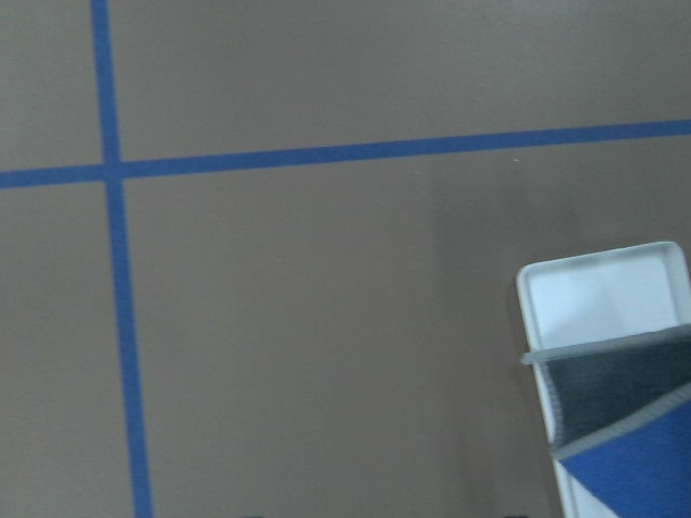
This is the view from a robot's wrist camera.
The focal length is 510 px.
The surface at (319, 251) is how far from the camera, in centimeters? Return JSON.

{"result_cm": 30.3}

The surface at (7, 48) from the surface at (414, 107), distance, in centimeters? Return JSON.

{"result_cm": 24.4}

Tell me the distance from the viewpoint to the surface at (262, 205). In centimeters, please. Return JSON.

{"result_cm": 30.2}

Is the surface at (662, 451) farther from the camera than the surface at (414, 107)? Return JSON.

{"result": false}

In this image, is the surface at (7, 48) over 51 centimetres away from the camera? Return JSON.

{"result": false}

